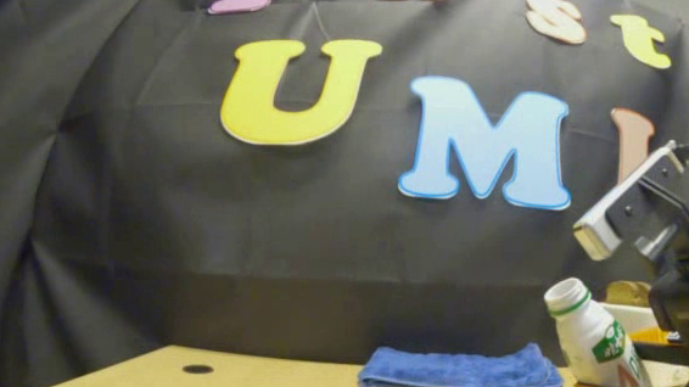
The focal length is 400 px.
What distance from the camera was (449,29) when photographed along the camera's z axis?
2.962ft

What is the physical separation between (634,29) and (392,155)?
94.5 centimetres

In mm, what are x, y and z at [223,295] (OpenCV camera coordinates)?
(-263, 219, 765)

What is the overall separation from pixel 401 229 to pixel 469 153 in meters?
0.23

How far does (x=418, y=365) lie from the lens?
1.978 ft

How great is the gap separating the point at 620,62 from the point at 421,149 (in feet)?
2.23

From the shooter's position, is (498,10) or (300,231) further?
(498,10)

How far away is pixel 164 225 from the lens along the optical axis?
803 millimetres

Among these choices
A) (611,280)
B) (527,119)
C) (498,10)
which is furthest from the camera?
(498,10)

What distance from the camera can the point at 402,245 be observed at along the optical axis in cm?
75.1

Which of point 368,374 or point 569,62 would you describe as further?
point 569,62

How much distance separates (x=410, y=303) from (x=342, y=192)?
11.26 inches

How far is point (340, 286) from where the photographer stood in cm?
74.0

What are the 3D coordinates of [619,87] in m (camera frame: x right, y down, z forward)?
(0.688, -0.380, 0.833)

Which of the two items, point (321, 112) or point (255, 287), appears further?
point (321, 112)

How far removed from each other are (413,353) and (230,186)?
54.7 centimetres

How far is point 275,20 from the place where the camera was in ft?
3.10

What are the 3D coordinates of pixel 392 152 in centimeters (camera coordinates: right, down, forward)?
(9.6, -9.7, 80.7)

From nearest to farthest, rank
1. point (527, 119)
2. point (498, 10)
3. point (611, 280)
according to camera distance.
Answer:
point (611, 280) → point (527, 119) → point (498, 10)

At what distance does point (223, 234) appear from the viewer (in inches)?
30.99

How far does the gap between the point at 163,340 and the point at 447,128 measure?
824 millimetres

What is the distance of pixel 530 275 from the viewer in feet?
2.34

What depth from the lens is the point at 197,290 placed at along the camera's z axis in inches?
30.33
